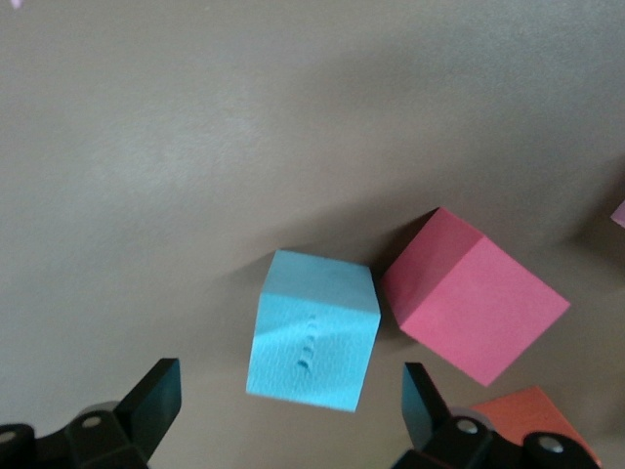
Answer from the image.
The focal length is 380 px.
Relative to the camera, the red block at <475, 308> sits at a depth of eighteen centimetres.
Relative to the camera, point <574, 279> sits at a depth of twenty-four centimetres.
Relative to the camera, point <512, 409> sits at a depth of twenty-six centimetres.
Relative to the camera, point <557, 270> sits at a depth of twenty-four centimetres.
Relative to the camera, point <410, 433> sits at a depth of fourteen centimetres.
